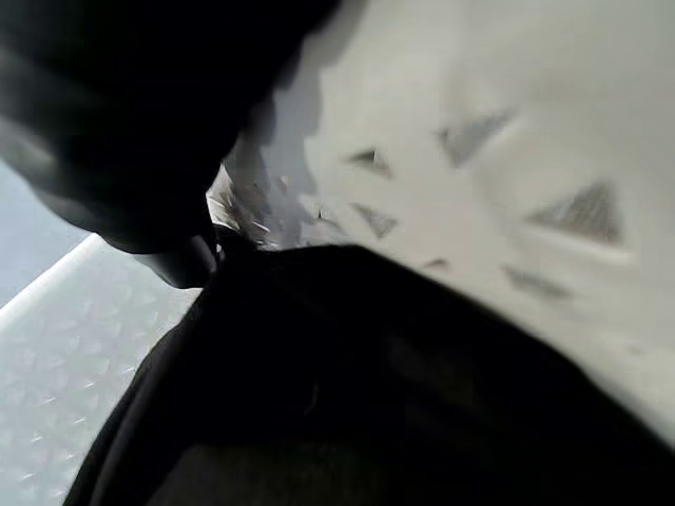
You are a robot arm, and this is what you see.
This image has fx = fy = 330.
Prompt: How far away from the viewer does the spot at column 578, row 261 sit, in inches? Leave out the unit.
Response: 1.6

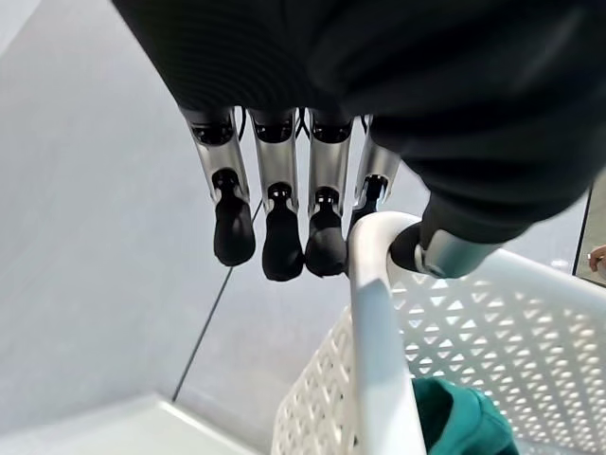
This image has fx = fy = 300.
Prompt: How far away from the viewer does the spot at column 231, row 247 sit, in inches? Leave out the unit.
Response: 4.7

